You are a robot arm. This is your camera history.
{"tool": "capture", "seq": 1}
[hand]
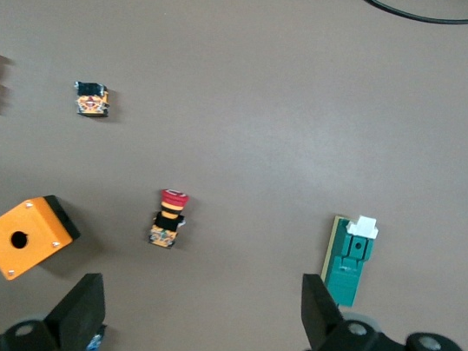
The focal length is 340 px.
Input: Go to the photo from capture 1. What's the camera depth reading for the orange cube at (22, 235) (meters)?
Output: Approximately 0.420 m.
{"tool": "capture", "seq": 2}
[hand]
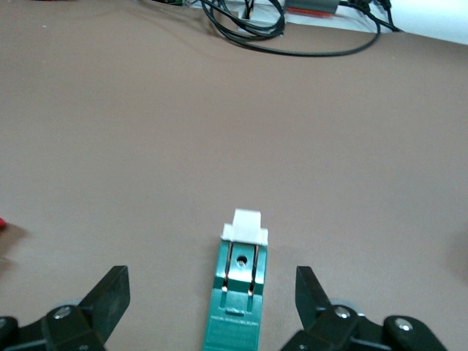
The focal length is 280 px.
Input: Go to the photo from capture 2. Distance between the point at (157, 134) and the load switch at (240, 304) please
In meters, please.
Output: It comes to 0.225 m.
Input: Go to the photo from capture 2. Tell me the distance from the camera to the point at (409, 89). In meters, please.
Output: Roughly 0.408 m from the viewpoint.
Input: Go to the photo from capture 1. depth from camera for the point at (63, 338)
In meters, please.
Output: 0.115 m, roughly.
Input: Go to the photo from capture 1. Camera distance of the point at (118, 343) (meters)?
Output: The camera is 0.482 m from the point at (118, 343).
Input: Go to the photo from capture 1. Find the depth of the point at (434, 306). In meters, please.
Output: Depth: 0.508 m.
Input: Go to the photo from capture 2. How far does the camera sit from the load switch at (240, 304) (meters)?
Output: Estimated at 0.228 m.
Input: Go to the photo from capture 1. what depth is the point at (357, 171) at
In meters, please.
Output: The point at (357, 171) sits about 0.491 m away.
